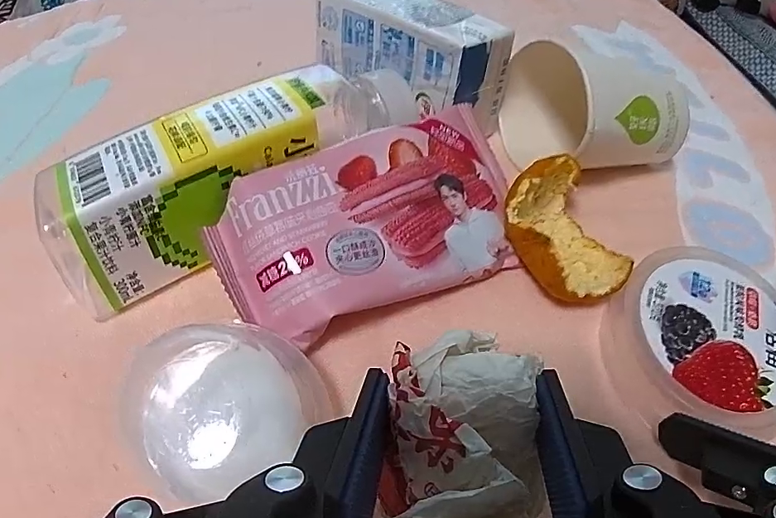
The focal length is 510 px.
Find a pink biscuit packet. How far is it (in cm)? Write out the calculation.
Pixel: (368, 231)
Opposite edges: (329, 147), (390, 303)
Span in pixels = √((390 − 329)² + (303 − 147)²) = 168 px
Physical span ≈ 6.1 cm
Depth = focal length × physical span / span in pixels = 510 × 6.1 / 168 = 18.5 cm
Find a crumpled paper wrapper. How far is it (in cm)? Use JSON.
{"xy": [464, 463], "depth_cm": 9.6}
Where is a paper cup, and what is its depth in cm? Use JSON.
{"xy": [596, 115], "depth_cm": 20.6}
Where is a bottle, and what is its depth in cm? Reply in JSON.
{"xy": [170, 190], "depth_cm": 15.4}
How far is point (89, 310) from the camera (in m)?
0.161
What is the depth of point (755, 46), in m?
1.003
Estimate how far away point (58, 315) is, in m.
0.163
